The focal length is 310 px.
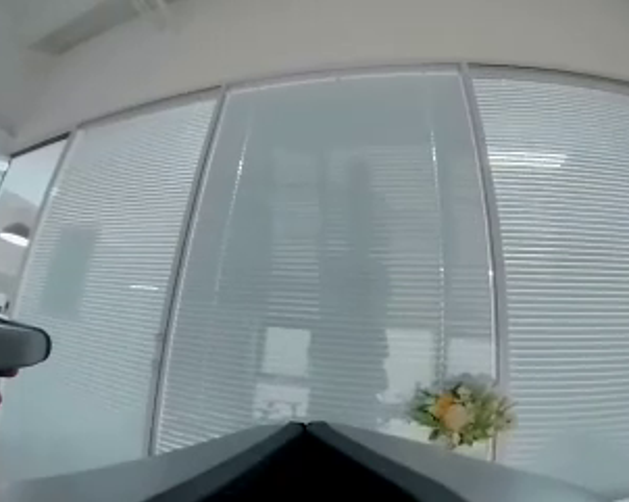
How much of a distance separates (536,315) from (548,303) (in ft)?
0.196

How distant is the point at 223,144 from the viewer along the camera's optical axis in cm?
131.7

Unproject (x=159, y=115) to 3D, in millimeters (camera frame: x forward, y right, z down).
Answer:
(1520, -831, -738)

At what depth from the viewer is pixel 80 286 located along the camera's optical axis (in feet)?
4.038

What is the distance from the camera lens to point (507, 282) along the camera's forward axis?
0.867 meters

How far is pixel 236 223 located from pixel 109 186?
0.826 meters

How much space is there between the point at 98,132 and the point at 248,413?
1816 mm

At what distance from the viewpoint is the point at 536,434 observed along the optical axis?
0.691m

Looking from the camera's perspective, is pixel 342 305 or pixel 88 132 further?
pixel 88 132

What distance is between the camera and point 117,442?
3.070 ft

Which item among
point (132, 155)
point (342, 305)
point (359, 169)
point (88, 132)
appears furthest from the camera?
point (88, 132)

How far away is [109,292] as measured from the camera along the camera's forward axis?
46.29 inches

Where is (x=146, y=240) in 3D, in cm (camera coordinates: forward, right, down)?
(122.4, -70.6, -4.9)

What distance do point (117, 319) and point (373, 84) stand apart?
1458 millimetres

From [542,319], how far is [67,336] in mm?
1833

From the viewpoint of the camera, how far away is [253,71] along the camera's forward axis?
1.442m

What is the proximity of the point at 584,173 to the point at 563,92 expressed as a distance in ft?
1.428

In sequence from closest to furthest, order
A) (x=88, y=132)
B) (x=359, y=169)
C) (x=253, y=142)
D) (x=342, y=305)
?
(x=342, y=305), (x=359, y=169), (x=253, y=142), (x=88, y=132)

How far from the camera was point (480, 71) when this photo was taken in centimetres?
118.4

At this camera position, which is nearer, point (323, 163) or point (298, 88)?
point (323, 163)

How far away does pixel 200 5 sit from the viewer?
1.923m

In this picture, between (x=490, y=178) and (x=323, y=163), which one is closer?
(x=490, y=178)

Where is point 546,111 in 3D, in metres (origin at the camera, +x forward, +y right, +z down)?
(1.056, 0.943, -0.579)
